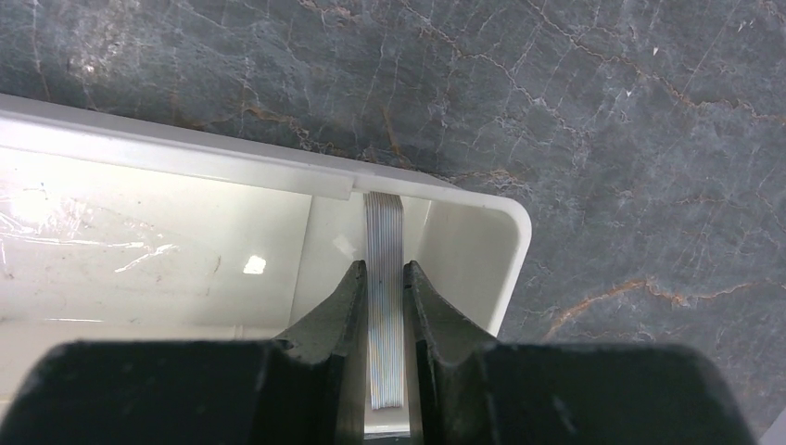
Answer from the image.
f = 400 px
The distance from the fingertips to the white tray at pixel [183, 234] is 8.4 centimetres.
